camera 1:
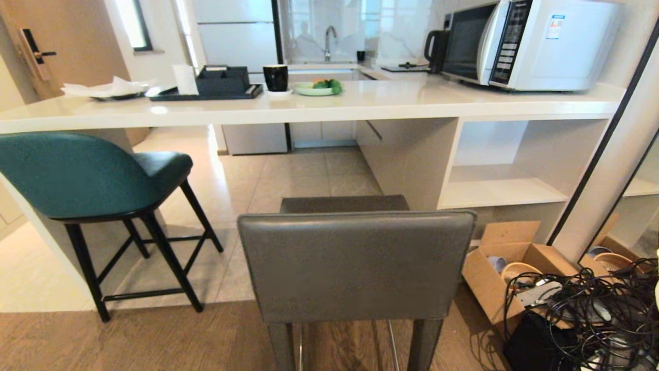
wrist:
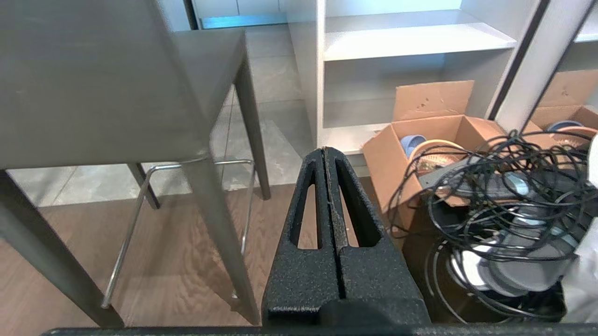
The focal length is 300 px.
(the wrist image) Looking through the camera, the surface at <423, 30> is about 90.0 cm away.
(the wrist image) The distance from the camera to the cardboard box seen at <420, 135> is 94.3 cm.
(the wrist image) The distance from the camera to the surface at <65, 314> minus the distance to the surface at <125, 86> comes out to 44.9 cm.
